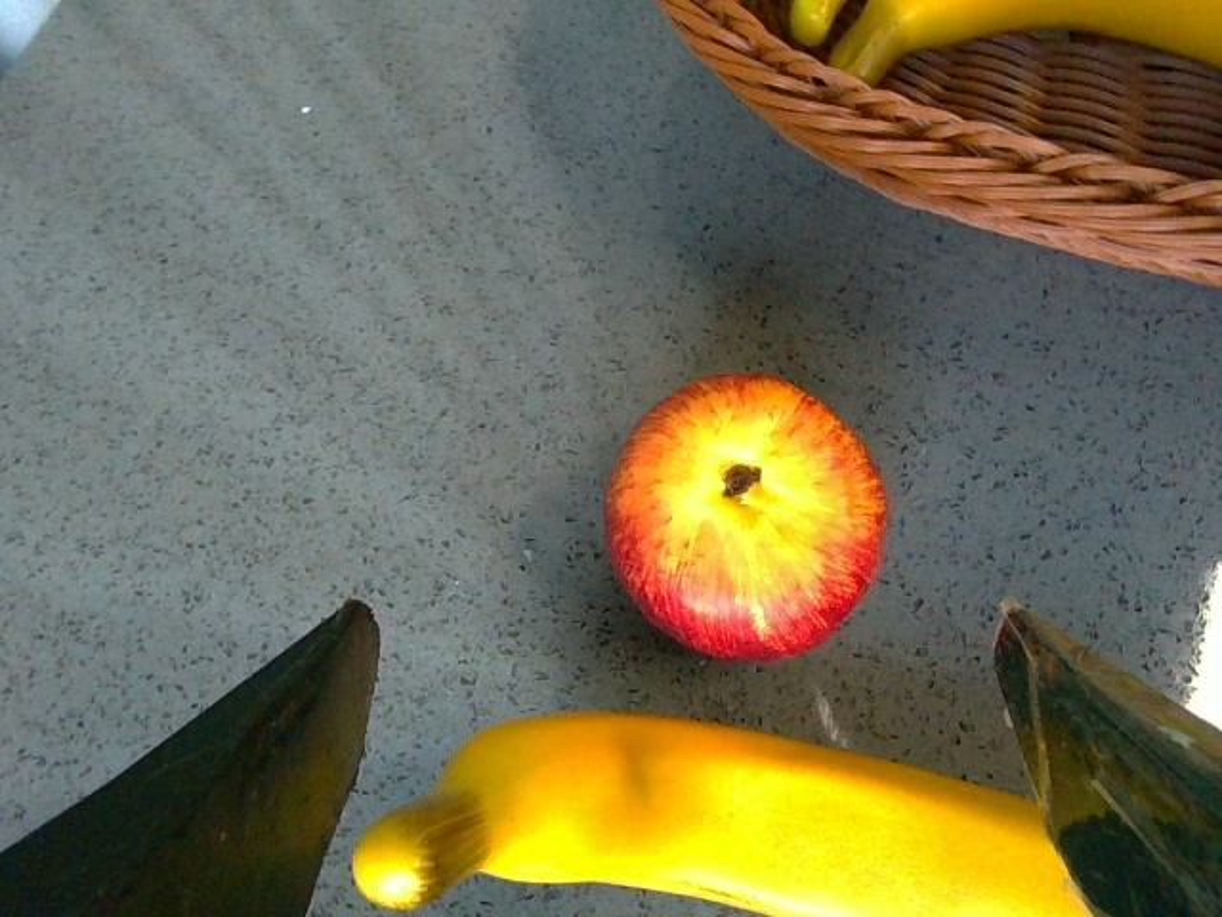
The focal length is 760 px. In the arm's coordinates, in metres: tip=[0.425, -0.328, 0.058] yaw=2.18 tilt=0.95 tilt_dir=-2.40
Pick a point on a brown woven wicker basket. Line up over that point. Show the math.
Brown woven wicker basket: pixel (1131, 182)
Where the gripper would land: (704, 711)
Offset right in the image ≈ 0.105 m
Offset up in the image ≈ 0.112 m
Image right, in the arm's axes = (cos(yaw), sin(yaw)) = (cos(2.18), sin(2.18)) = (-0.572, 0.820)
Image up, in the arm's axes = (-sin(yaw), cos(yaw)) = (-0.820, -0.572)
Move = offset right * image right + offset up * image up = 0.105 * (-0.572, 0.820) + 0.112 * (-0.820, -0.572) = (-0.152, 0.022) m
Goal = tip + move = (0.425, -0.328) + (-0.152, 0.022) = (0.273, -0.306) m
Length of the move = sqrt((-0.152)^2 + 0.022^2) = 0.154 m
Already lined up (within 0.02 m)? 0.154 >= 0.02, so no
